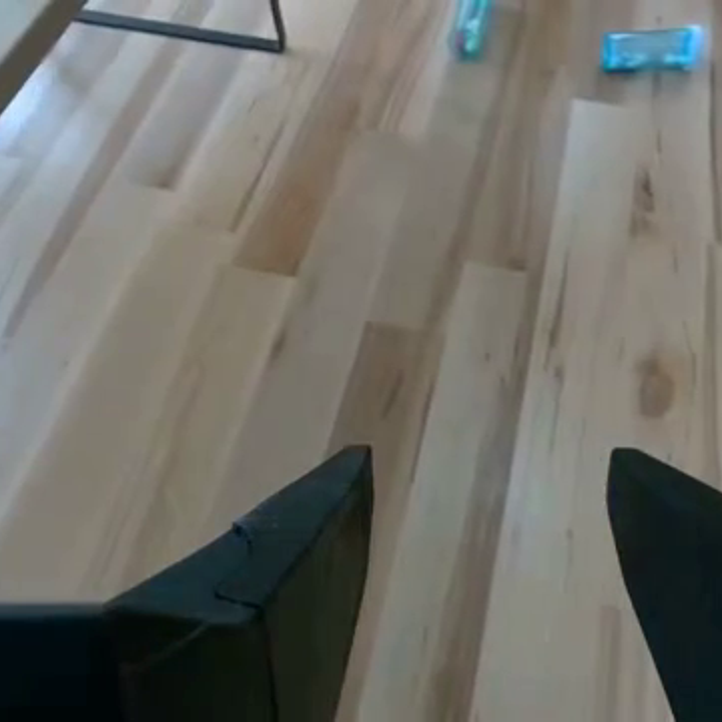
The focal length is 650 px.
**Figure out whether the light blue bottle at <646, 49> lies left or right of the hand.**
right

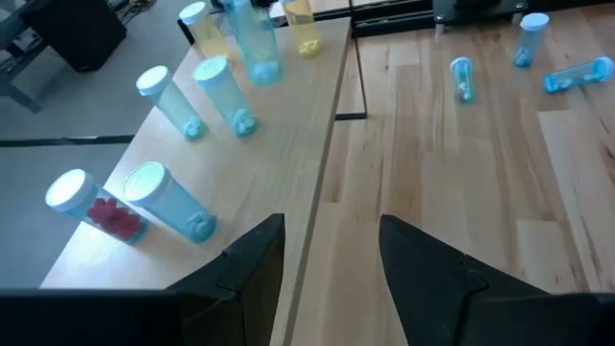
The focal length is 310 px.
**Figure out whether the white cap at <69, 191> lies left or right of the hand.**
left

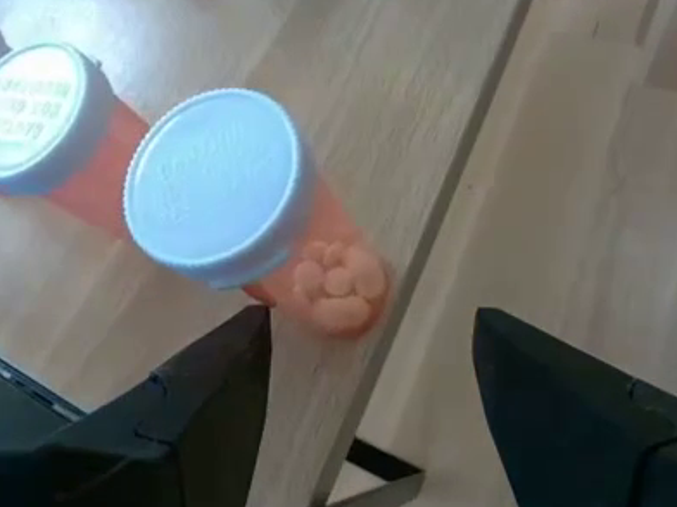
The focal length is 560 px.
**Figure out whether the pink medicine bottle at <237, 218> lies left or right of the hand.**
left

